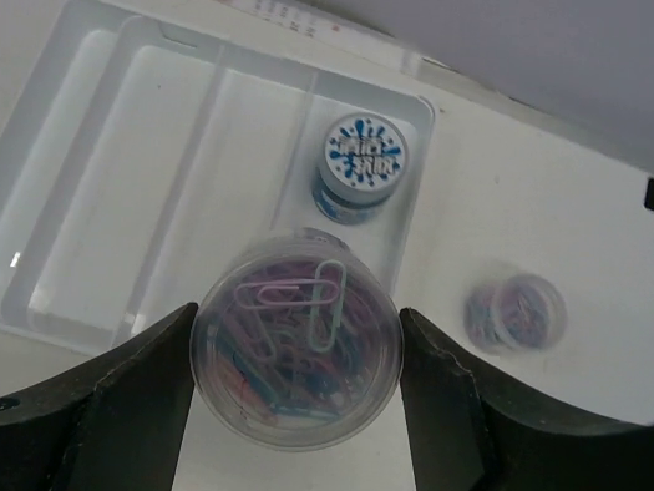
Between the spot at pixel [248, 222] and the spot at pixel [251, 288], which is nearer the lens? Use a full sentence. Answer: Out of the spot at pixel [251, 288] and the spot at pixel [248, 222], closest to the camera is the spot at pixel [251, 288].
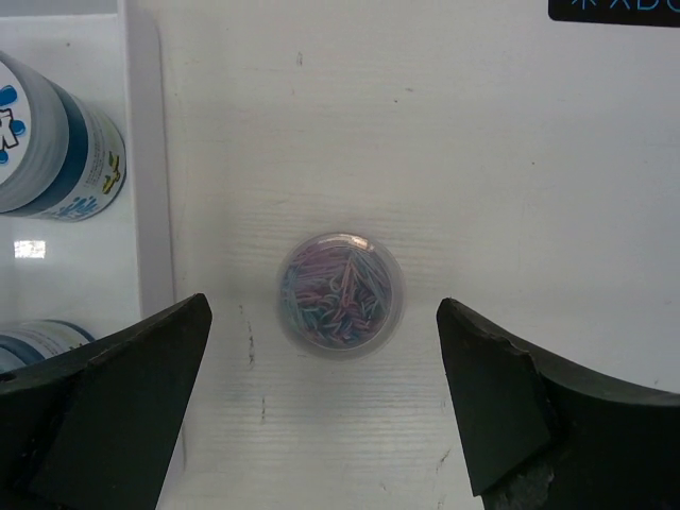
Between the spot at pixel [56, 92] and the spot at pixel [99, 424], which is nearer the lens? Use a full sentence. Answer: Out of the spot at pixel [99, 424] and the spot at pixel [56, 92], closest to the camera is the spot at pixel [99, 424].
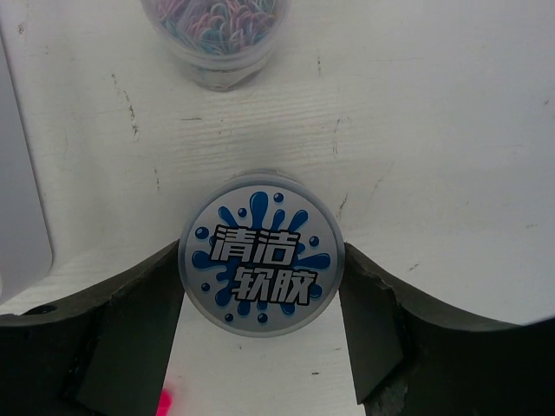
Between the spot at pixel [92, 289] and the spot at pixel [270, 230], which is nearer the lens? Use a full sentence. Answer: Out of the spot at pixel [270, 230] and the spot at pixel [92, 289], closest to the camera is the spot at pixel [92, 289].
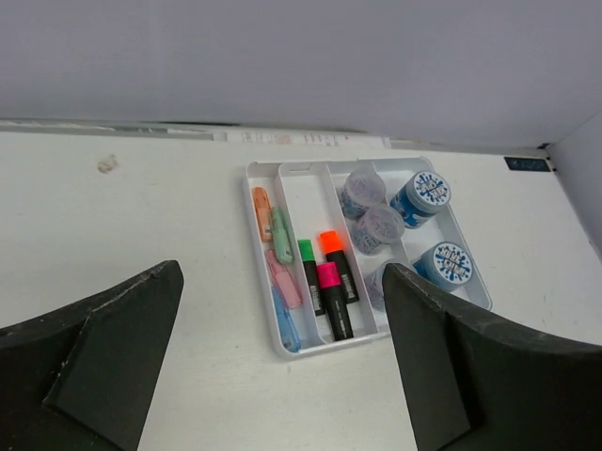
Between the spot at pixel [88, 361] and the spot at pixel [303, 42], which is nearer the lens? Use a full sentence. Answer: Out of the spot at pixel [303, 42] and the spot at pixel [88, 361], closest to the camera is the spot at pixel [88, 361].
